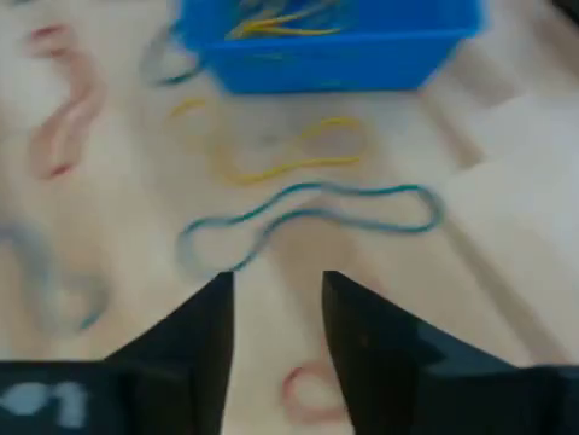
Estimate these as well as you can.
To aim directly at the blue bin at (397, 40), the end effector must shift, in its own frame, up.
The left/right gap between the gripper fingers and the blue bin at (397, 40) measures 6.4 cm right.
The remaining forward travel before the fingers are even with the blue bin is 11.4 cm.
